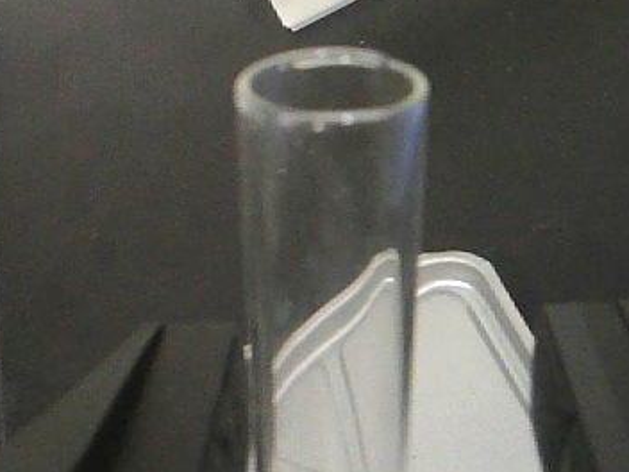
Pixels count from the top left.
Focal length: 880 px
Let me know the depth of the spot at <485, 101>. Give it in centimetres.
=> 29.4 cm.
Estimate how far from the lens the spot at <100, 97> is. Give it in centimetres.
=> 37.8 cm.
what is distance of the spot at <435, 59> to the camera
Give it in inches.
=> 12.4 in.
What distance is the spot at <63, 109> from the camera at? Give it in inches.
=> 15.0 in.
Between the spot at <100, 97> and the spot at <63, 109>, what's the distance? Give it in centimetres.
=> 1.8 cm.
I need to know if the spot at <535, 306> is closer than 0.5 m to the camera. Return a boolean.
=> True
